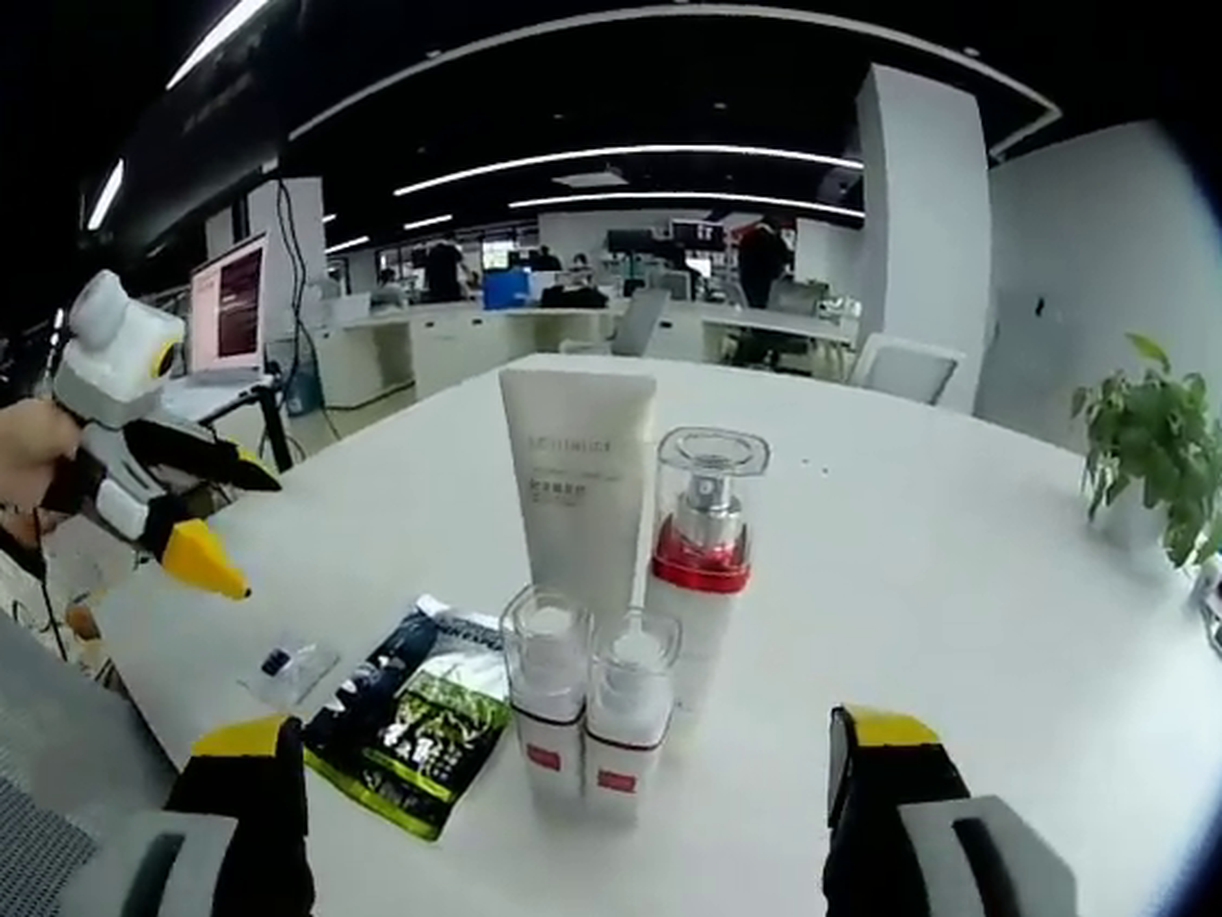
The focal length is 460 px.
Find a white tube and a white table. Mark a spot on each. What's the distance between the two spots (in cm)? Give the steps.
White tube: at (577, 504), depth ~ 17.8 cm
White table: at (917, 603), depth ~ 29.6 cm
Offset across the image ~ 30.1 cm
Depth offset = 29.6 - 17.8 = 11.8 cm
Straight-line distance = sqrt(offset across the image**2 + depth offset**2) = sqrt(30.1**2 + 11.8**2) = 32.3 cm
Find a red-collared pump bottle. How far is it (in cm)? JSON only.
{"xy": [698, 566], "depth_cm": 15.9}
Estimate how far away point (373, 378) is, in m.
3.59
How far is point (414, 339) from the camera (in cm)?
283.7
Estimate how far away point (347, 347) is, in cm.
327.6
